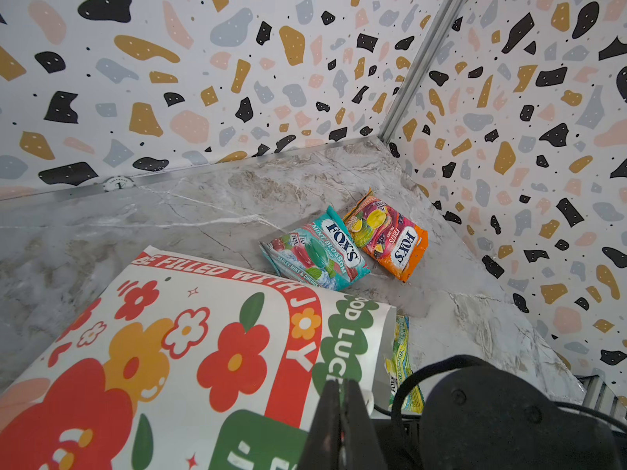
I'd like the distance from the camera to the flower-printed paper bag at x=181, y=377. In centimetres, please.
about 16.8 cm
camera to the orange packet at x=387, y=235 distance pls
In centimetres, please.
about 49.9 cm
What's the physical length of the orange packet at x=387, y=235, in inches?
about 6.3 in
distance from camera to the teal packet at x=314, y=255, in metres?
about 0.418 m
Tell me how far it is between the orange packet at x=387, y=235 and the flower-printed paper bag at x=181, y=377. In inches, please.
about 15.4 in
